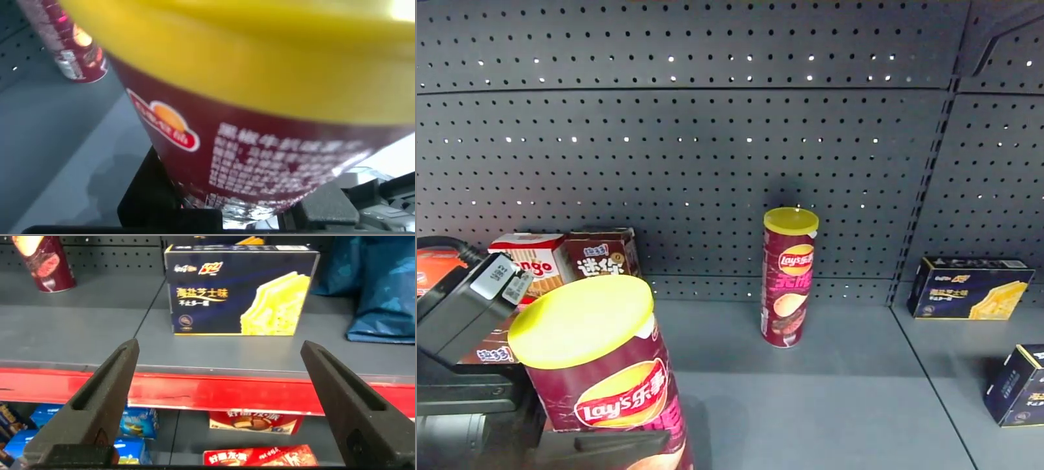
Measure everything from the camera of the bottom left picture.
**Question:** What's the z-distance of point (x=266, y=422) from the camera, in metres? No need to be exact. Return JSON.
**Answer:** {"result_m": 0.60}

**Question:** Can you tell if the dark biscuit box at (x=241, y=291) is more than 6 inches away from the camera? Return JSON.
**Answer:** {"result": true}

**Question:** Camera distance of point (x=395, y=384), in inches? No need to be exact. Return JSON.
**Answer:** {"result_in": 9}

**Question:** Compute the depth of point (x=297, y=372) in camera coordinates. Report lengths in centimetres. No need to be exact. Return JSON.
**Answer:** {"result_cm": 24}

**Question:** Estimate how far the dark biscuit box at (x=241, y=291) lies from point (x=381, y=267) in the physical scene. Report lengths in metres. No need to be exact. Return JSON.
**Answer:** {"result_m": 0.20}

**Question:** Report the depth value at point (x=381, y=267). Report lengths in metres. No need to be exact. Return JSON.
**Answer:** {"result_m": 0.28}

